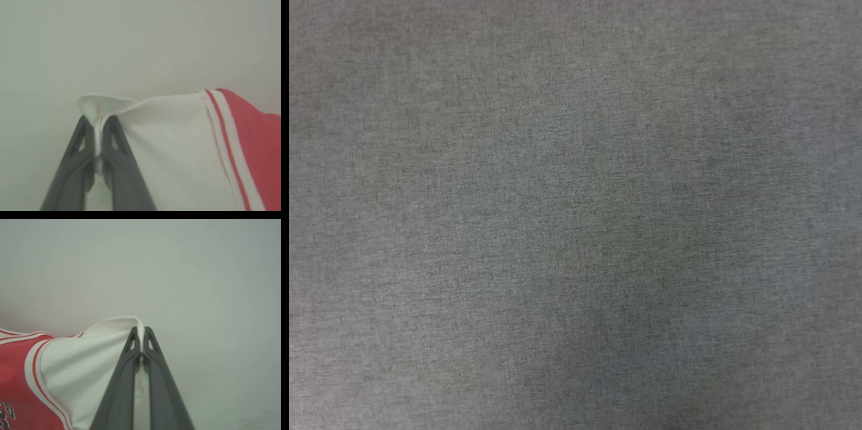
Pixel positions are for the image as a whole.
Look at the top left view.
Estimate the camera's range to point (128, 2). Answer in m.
about 0.223 m

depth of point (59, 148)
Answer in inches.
about 10.6 in

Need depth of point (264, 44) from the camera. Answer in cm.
about 25.5 cm

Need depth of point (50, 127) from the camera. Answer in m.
about 0.259 m

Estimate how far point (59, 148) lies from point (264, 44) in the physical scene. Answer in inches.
about 9.8 in

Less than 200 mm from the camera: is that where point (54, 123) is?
no

